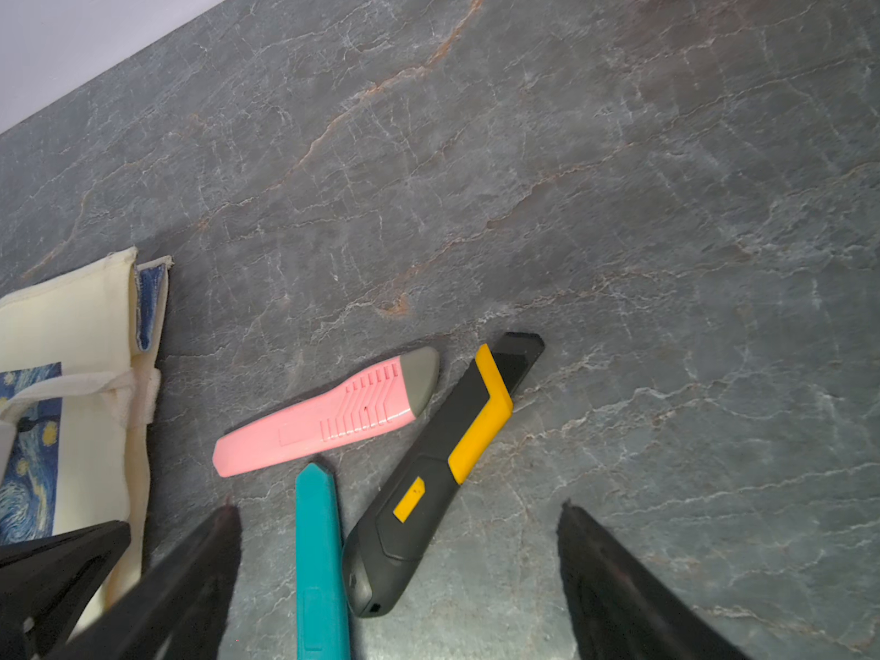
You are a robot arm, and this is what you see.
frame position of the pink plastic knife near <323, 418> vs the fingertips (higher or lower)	higher
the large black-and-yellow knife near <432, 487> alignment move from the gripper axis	right 0.02 m / down 0.06 m
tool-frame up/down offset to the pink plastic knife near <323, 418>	down 0.05 m
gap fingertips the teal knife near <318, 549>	0.13 m
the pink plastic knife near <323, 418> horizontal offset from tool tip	left 0.04 m
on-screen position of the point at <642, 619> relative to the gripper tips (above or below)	below
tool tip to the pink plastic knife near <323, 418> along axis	0.10 m
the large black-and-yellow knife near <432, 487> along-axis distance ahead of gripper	0.06 m
